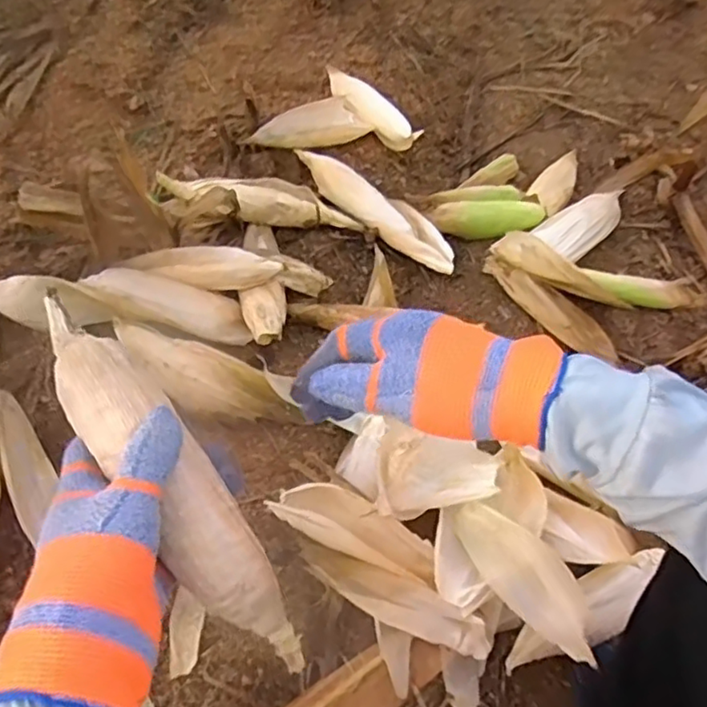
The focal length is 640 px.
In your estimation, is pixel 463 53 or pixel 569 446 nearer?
pixel 569 446

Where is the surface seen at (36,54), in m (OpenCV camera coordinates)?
(-0.535, -0.505, 1.080)

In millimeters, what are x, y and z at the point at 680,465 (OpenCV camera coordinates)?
(138, 47, 270)

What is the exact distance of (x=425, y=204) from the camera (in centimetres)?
97.3

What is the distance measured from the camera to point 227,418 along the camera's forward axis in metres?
0.776

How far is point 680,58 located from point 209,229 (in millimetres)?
983

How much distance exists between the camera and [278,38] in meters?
1.150

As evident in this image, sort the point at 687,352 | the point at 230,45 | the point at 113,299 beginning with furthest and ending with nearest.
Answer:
1. the point at 230,45
2. the point at 687,352
3. the point at 113,299

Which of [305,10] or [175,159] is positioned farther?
[305,10]

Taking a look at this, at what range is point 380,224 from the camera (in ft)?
3.066

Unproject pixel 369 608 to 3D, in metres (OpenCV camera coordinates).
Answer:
(0.018, 0.276, 0.694)

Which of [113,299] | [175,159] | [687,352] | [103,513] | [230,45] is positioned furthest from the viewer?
[230,45]

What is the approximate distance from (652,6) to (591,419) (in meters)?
1.350

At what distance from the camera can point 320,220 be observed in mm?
930

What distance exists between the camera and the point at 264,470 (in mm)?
770

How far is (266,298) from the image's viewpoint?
0.820 metres

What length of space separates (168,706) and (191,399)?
0.330 meters

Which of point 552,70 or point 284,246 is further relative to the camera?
point 552,70

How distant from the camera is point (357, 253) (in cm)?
93.6

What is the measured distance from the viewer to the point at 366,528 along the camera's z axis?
700mm

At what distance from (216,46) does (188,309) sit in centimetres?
57.9

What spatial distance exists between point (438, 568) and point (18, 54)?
106.4 cm

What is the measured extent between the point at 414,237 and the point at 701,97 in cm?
65.1
